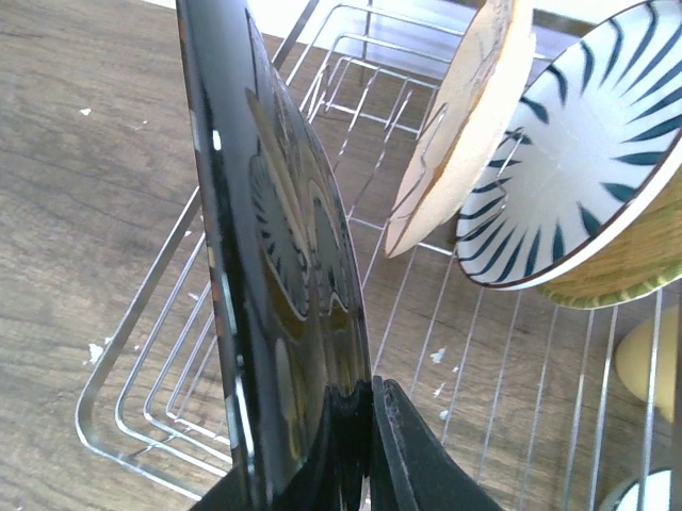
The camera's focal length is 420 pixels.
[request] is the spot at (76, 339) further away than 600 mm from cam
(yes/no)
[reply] No.
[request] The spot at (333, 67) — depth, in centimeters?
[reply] About 44.7 cm.
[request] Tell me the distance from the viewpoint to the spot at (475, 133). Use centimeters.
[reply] About 19.6 cm.
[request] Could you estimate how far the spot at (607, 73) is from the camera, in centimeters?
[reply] About 26.9 cm.
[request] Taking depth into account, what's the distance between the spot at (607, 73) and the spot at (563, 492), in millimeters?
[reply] About 294 mm.
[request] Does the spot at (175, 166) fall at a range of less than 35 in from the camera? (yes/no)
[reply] Yes.
